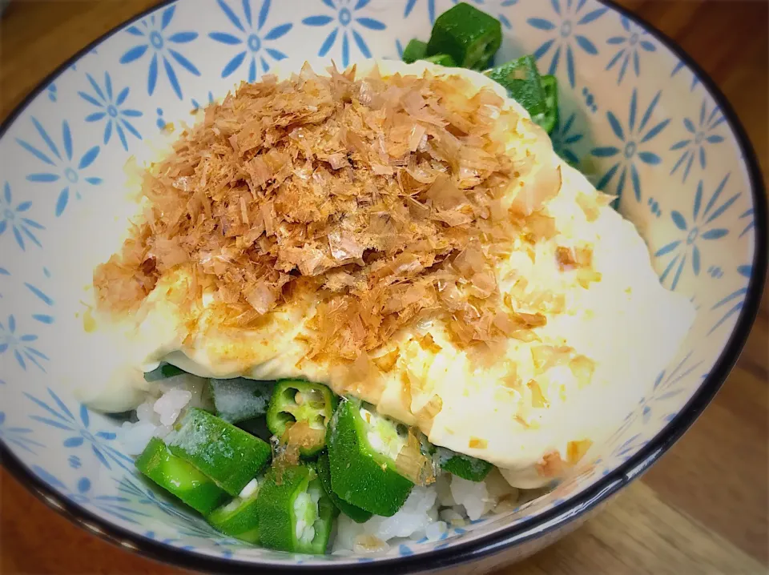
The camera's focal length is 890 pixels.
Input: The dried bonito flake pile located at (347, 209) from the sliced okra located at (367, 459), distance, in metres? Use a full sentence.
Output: Between the dried bonito flake pile located at (347, 209) and the sliced okra located at (367, 459), the distance is 0.043 m.
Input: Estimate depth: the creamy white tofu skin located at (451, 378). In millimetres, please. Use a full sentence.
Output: From where the picture was taken, the creamy white tofu skin located at (451, 378) is about 153 mm away.
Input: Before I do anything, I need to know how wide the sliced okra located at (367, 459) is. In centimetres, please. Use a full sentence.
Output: The physical width of the sliced okra located at (367, 459) comes out to 1.4 cm.
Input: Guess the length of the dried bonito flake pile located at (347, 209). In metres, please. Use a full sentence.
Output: The overall length of the dried bonito flake pile located at (347, 209) works out to 0.076 m.
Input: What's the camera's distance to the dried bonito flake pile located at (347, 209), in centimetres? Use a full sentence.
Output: In this image, the depth of the dried bonito flake pile located at (347, 209) is roughly 15.6 cm.
